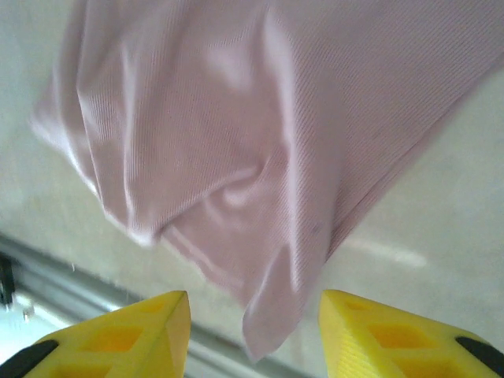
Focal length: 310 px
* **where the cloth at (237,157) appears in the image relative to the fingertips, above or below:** above
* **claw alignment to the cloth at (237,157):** left 9mm, up 3mm
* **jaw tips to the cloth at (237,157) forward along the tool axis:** 121mm
